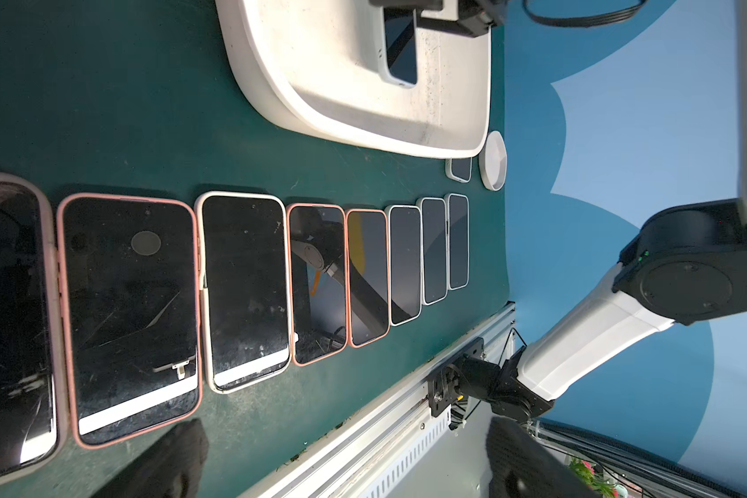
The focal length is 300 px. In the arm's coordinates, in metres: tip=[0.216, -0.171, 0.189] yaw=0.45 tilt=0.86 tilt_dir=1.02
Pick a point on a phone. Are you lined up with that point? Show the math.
Phone: at (401, 56)
Spot straight below the gripper: (186, 316)
Error right in the picture ≈ 0.195 m
Error up in the picture ≈ 0.228 m
Picture right, in the arm's axes = (cos(yaw), sin(yaw)) = (cos(0.45), sin(0.45)) = (0.900, 0.435)
Picture up, in the arm's axes = (-sin(yaw), cos(yaw)) = (-0.435, 0.900)
Move = error right × picture right + error up × picture up = 0.195 × (0.900, 0.435) + 0.228 × (-0.435, 0.900) = (0.076, 0.290) m
Goal = tip + move = (0.216, -0.171) + (0.076, 0.290) = (0.292, 0.119) m
Length of the move = √(0.076² + 0.290²) = 0.300 m
Lined up (within 0.02 m)? 0.300 ≥ 0.02, so no
